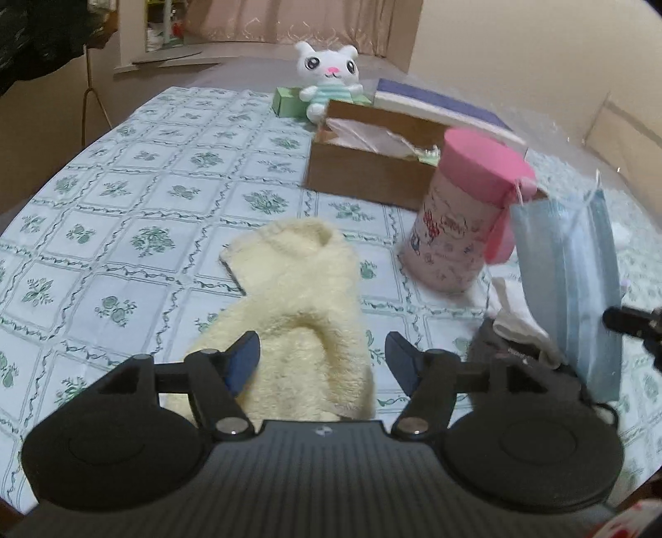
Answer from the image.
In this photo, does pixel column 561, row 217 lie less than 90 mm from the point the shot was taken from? no
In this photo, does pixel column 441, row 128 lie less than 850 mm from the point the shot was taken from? yes
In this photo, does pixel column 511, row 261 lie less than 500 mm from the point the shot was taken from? yes
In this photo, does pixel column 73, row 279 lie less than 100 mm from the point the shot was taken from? no
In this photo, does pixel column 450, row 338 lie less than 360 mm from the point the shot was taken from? yes
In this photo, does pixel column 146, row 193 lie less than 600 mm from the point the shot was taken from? yes
